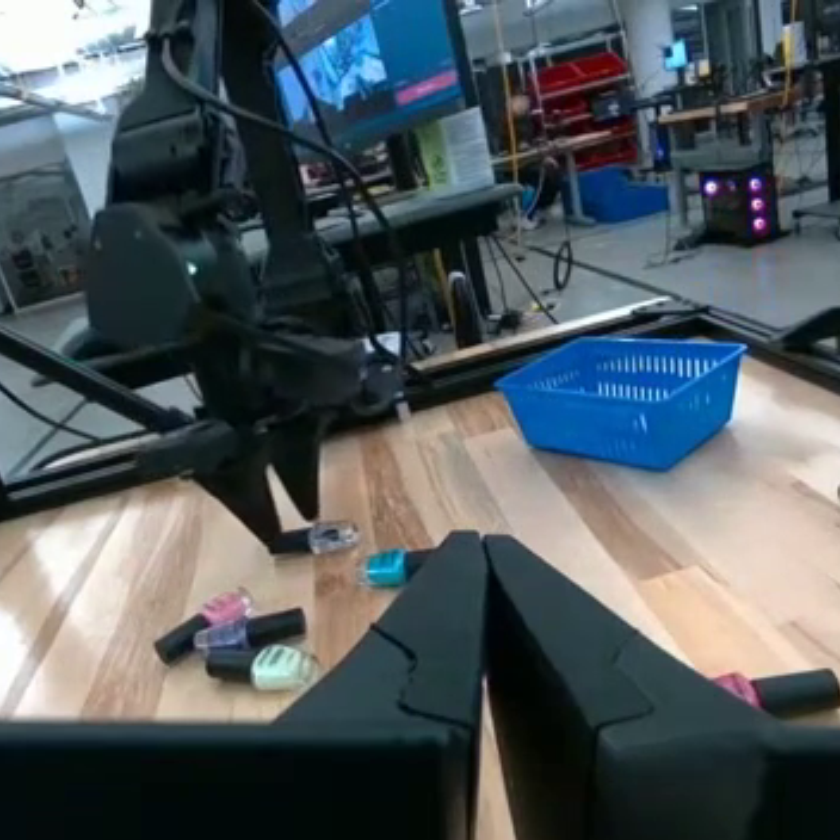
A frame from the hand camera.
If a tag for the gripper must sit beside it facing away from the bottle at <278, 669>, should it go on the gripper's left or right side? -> Right
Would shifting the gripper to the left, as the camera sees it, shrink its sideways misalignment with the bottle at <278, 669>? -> Yes
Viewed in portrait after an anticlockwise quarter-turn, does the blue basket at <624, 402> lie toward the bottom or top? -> Top
